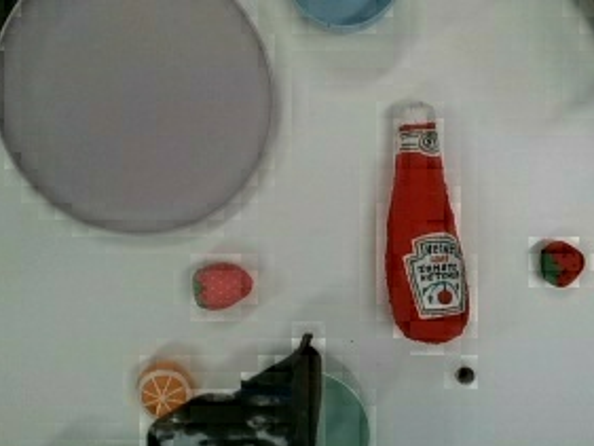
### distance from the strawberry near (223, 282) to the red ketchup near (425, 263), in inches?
7.1

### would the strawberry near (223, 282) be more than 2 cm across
Yes

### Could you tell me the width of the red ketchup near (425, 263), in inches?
2.2

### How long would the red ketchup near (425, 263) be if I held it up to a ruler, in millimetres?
196

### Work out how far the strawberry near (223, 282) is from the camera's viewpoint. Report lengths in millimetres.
576

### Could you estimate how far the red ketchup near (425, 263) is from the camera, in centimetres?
54.1

